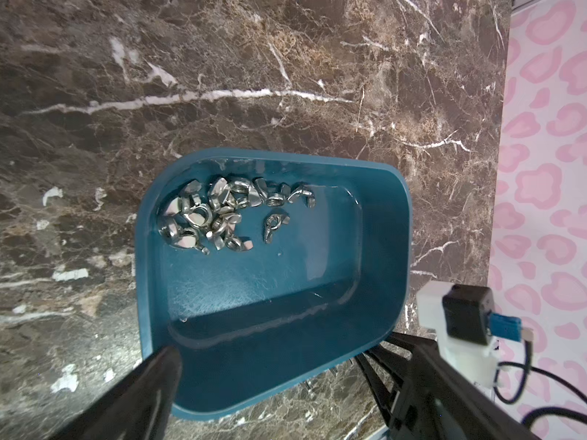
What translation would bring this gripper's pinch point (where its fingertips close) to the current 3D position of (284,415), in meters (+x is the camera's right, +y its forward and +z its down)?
(-0.009, 0.176, 0.152)

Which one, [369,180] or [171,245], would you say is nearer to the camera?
[171,245]

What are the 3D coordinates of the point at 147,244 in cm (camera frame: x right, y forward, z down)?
(-7.8, 13.2, 1.2)

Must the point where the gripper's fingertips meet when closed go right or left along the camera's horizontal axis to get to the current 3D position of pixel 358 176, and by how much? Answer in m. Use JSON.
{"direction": "right", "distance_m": 0.067}

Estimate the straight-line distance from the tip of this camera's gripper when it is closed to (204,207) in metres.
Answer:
0.141

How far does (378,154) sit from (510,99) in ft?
1.602

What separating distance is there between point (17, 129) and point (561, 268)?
82.5cm

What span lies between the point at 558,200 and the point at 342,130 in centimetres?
54.7

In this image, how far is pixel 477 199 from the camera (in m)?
0.475

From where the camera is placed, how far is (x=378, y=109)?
12.21 inches

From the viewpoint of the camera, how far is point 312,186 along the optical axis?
26.1cm

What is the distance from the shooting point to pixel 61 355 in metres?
0.168

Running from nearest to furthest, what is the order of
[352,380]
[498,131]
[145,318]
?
[145,318] → [352,380] → [498,131]

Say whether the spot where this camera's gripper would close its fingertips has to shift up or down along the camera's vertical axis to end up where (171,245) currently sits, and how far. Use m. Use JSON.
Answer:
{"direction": "up", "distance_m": 0.032}

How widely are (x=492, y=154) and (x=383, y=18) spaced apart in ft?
1.199

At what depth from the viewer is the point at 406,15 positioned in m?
0.324

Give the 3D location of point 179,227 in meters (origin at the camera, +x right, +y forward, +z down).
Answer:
(-0.087, 0.188, 0.006)

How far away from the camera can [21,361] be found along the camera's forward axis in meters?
0.157

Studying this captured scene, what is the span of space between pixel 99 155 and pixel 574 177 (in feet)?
2.512

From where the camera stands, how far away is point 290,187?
0.243 metres

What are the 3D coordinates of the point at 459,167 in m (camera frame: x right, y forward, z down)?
(0.289, 0.428, -0.086)

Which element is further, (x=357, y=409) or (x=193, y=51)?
(x=357, y=409)

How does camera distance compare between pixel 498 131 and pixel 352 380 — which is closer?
pixel 352 380

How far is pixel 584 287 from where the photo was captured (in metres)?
0.486

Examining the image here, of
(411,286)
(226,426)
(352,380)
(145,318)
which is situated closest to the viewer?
(145,318)

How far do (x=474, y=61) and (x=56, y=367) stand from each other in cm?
64.7

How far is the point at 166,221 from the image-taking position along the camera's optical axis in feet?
0.591
